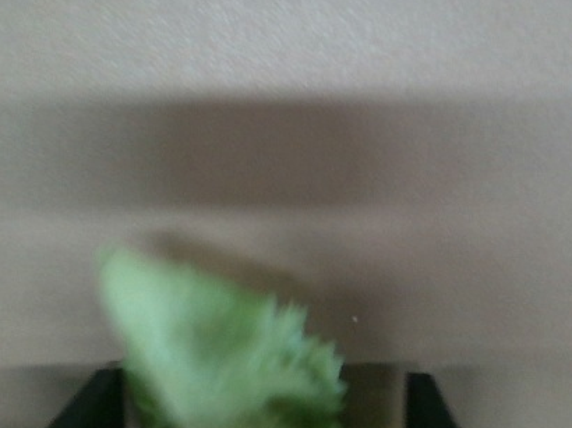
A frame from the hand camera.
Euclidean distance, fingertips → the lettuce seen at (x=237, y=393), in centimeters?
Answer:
My estimate: 4.3 centimeters.
